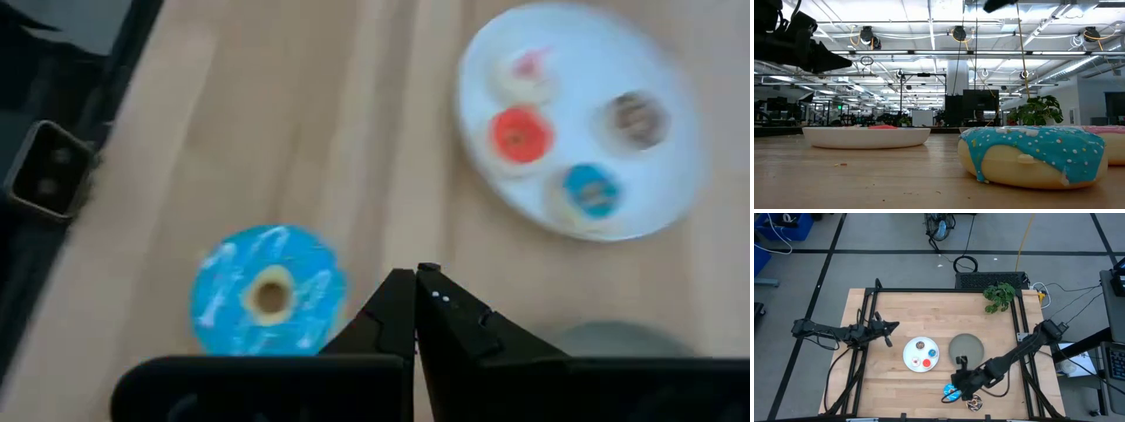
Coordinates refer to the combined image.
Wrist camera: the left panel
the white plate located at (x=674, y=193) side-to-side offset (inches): right by 8
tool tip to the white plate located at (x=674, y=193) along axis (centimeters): 17
